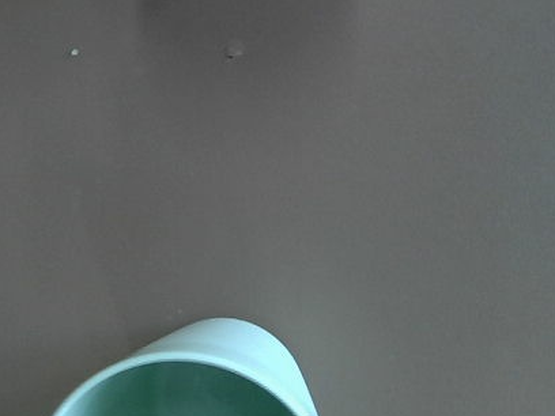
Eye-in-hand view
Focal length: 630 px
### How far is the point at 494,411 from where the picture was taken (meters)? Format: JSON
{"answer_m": 0.225}

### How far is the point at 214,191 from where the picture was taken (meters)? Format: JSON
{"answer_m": 0.226}

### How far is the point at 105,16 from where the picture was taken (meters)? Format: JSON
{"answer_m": 0.224}

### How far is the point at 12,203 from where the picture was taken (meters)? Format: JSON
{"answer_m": 0.230}

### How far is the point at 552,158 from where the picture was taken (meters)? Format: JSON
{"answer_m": 0.219}

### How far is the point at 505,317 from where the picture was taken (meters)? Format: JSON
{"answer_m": 0.223}

